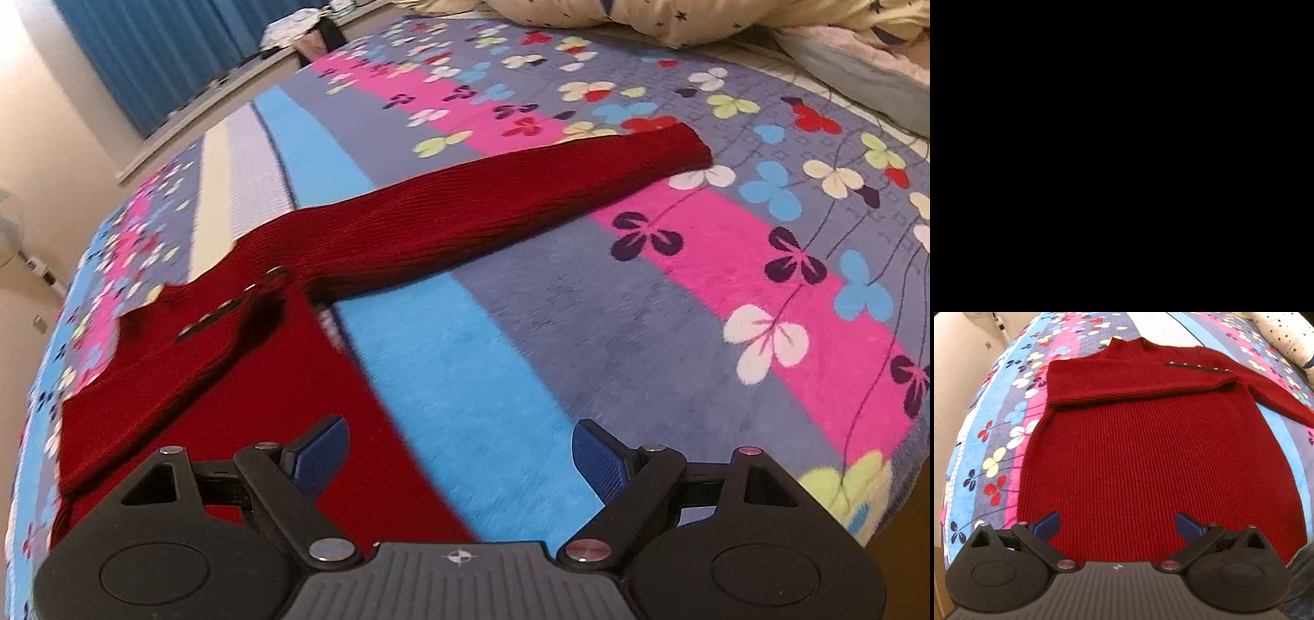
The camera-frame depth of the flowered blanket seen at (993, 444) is 0.327 m.
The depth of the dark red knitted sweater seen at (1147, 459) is 0.269 m.
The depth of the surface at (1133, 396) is 0.315 m.
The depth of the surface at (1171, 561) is 0.063 m.
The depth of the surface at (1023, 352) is 0.513 m.
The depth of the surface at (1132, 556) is 0.217 m.
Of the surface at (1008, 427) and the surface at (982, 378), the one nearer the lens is the surface at (1008, 427).
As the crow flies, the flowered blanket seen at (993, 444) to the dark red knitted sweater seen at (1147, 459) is 0.340 m.
